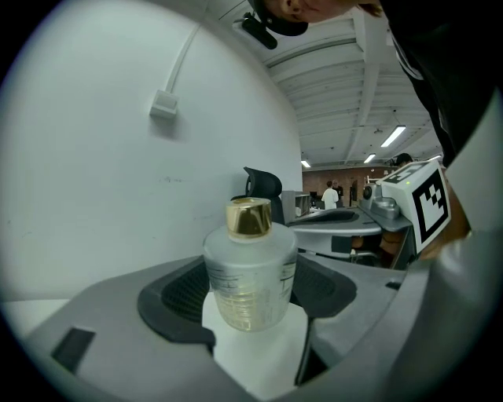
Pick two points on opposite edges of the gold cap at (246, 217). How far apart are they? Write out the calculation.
Physical span ≈ 2.6 cm
Edge pixels: (227, 219), (271, 216)
Span in pixels = √((271 − 227)² + (219 − 216)²) = 44 px
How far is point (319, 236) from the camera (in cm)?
10.1
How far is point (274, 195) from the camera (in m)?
0.65
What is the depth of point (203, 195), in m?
0.42
